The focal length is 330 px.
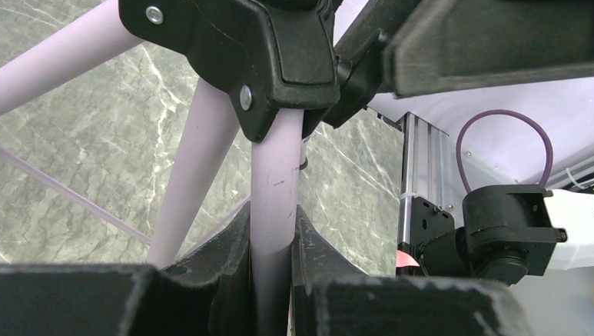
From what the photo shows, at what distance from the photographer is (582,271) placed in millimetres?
588

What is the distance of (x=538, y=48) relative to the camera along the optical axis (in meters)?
0.093

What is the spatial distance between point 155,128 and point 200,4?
305 millimetres

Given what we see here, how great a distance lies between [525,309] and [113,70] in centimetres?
61.6

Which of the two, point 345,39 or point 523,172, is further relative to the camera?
point 523,172

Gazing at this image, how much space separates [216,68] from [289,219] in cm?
4.5

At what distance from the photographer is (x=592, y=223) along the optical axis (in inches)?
11.47

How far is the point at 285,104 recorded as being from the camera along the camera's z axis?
2.75 inches

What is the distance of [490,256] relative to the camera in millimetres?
312

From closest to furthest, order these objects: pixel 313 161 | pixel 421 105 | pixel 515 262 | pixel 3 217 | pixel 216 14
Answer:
pixel 216 14
pixel 3 217
pixel 515 262
pixel 313 161
pixel 421 105

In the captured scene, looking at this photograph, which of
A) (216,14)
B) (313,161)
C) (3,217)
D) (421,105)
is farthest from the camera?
(421,105)

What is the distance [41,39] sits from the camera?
348mm

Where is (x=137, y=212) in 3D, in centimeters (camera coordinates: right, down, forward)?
(-14.5, 4.1, 29.7)

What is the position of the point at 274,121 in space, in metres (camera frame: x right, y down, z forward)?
(-0.005, -0.011, 0.080)

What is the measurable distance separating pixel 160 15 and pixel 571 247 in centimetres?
35.5

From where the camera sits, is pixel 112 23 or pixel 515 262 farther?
pixel 515 262

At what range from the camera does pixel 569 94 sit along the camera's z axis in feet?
1.681

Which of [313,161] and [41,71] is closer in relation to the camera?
[41,71]

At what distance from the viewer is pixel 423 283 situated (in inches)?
1.35

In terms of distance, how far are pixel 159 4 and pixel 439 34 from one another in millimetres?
70

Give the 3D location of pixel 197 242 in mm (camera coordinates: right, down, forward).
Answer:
(-93, 70, 308)

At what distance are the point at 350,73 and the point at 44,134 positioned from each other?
30.8 centimetres

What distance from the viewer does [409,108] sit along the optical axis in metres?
0.602
